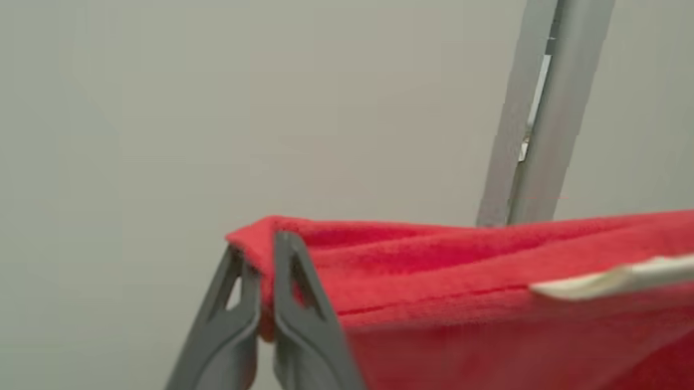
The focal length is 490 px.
<question>From where this photo was taken, how far away is the spot at pixel (67, 104)? Reply in plain English.</question>
<answer>The spot at pixel (67, 104) sits about 39.2 cm away.</answer>
<question>What is the direct line distance between the spot at pixel (164, 54) and the spot at pixel (207, 20)? Reply in plain English.</question>
<answer>Roughly 4.7 cm.</answer>
<question>Next, the distance between the spot at pixel (118, 218) and the spot at pixel (133, 373). Reply in plain English.</question>
<answer>roughly 16.8 cm</answer>
<question>Estimate depth: the spot at pixel (349, 126). Reply in plain English.</question>
<answer>It's about 45.8 cm away.</answer>
